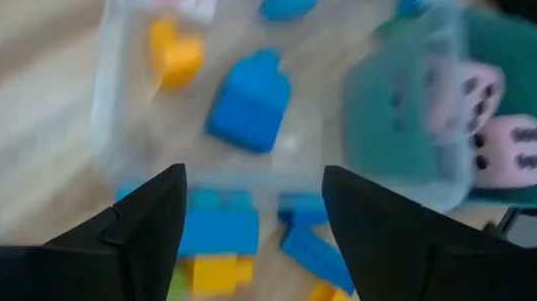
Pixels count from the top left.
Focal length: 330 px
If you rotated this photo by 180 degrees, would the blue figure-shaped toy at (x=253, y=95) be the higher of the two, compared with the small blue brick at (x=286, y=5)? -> yes
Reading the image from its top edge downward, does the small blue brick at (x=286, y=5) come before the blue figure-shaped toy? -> yes
